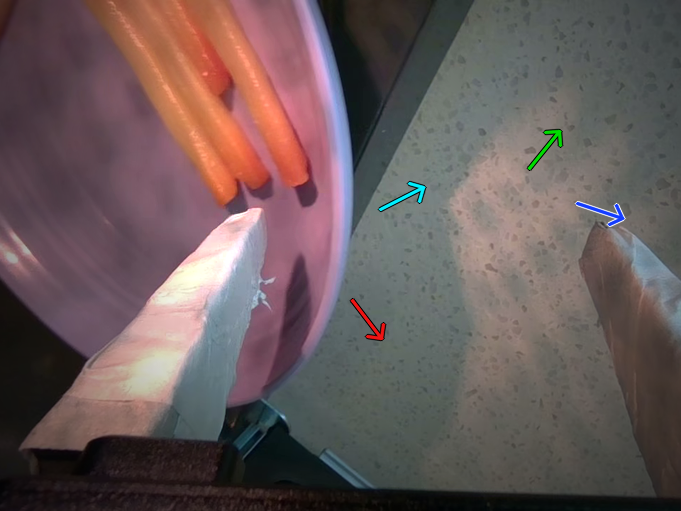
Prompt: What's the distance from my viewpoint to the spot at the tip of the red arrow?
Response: Its depth is about 0.244 m.

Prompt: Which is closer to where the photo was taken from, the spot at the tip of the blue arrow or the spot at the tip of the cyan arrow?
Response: It looks like the spot at the tip of the blue arrow is nearer.

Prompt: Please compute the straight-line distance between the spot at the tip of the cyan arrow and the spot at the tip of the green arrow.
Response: About 0.060 m.

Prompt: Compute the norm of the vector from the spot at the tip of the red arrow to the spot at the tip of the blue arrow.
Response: It comes to 0.132 m.

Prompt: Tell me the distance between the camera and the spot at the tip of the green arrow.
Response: Estimated at 0.159 m.

